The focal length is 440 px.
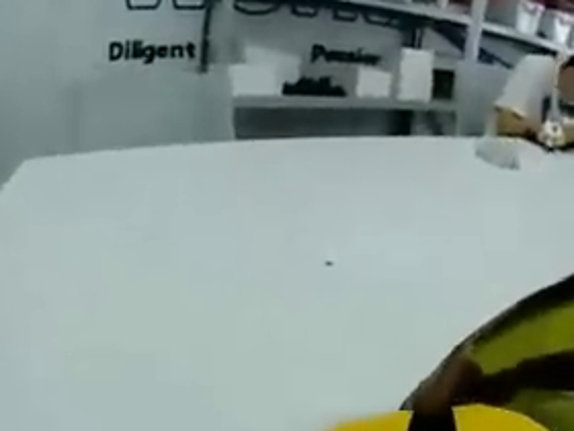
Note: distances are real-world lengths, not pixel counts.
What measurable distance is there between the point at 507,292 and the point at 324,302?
0.197 metres

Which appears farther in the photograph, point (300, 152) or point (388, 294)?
point (300, 152)

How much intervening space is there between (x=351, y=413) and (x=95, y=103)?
927 millimetres

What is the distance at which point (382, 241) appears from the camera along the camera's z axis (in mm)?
536

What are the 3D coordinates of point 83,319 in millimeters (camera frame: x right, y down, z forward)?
(-198, 92, 369)

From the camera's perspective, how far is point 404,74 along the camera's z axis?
2.358 m

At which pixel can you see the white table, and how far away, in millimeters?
[171,315], 385 millimeters

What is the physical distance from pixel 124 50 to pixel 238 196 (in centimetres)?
203.1

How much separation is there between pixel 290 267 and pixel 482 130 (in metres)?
1.550

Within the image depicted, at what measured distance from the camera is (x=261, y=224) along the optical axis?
572mm

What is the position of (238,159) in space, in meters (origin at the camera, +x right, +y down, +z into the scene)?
(-0.099, -0.110, 0.863)

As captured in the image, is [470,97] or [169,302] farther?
[470,97]

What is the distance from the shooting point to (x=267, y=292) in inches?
16.73

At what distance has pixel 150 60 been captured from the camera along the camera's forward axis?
92.17 inches

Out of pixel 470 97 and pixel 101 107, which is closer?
pixel 101 107

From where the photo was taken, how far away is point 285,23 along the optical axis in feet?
8.333

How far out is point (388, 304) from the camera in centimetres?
40.4

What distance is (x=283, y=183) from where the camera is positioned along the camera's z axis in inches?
28.68
